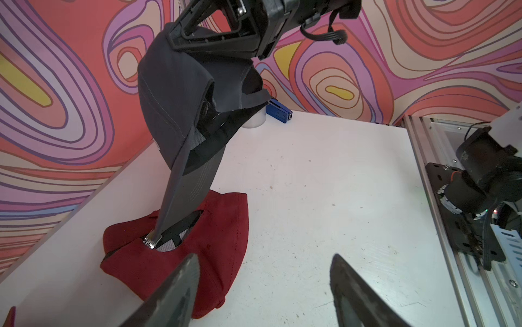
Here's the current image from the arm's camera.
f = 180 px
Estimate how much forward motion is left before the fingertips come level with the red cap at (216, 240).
14.4 centimetres.

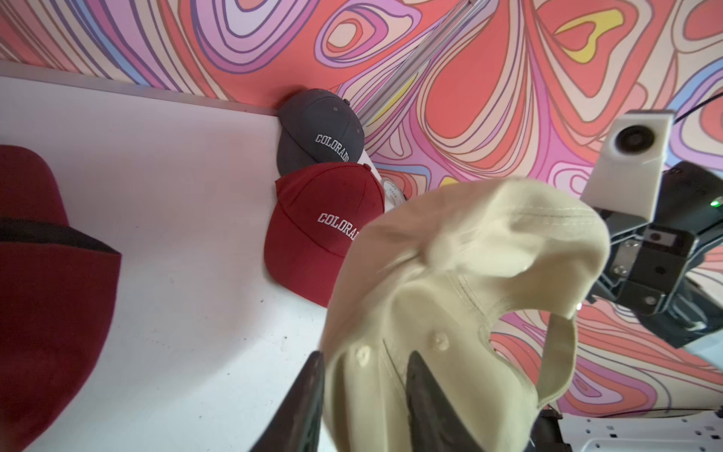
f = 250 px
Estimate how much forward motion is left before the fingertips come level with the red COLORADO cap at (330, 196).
29.6 centimetres.

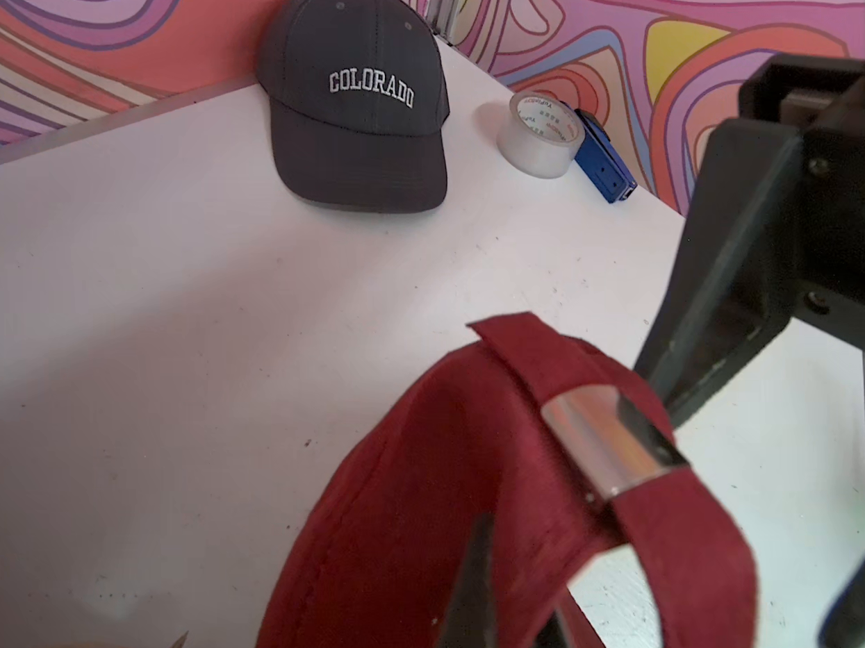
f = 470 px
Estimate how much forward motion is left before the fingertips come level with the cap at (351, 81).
39.0 centimetres.

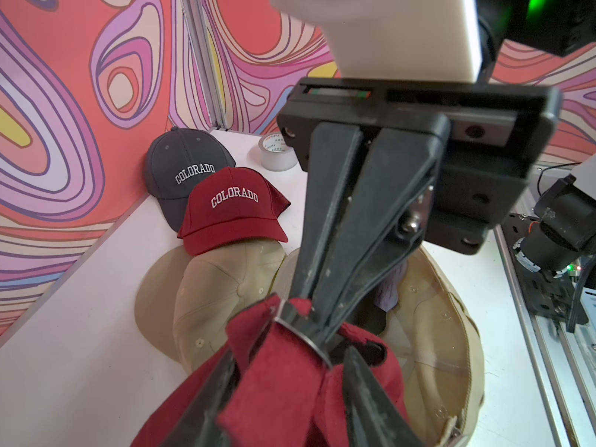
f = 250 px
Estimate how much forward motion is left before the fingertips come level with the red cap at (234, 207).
31.3 centimetres.

